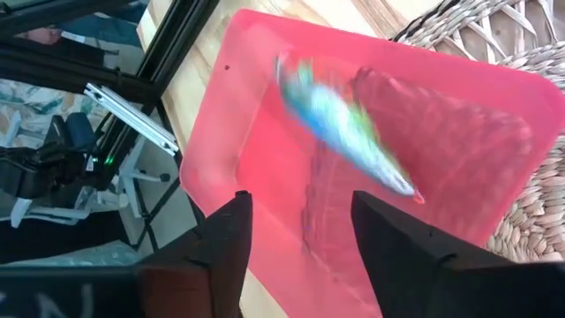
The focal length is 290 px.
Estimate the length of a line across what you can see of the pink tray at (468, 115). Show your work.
Actual size ≈ 26.2 cm
Edge pixels: (188, 144), (502, 216)
Size in pixels = √((502 − 188)² + (216 − 144)²) = 322 px
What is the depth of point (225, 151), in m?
0.32
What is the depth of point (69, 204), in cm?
168.7
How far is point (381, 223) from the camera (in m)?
0.08
